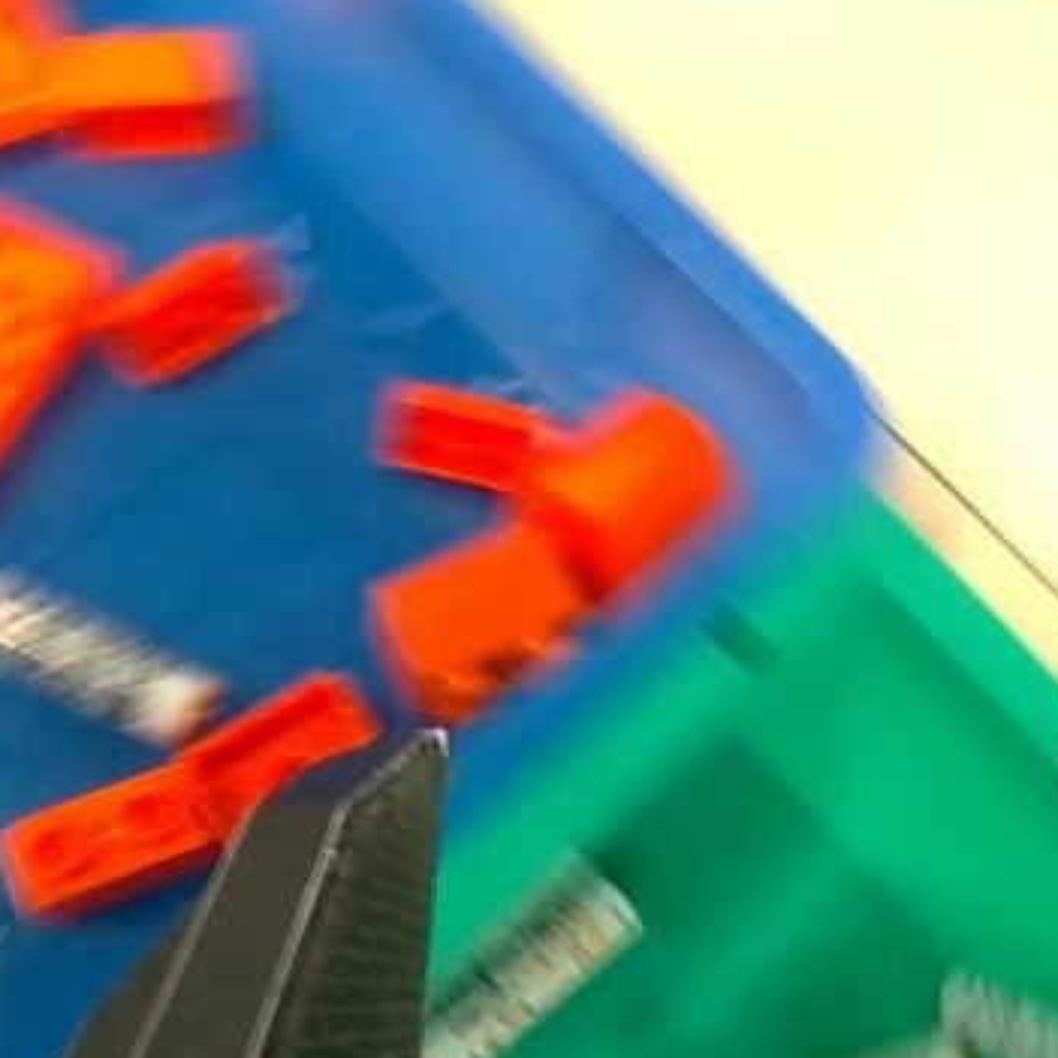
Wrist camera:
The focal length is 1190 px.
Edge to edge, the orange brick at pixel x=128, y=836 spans 0.019 m.
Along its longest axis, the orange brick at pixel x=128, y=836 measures 0.034 m.
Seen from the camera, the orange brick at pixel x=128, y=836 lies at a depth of 0.198 m.
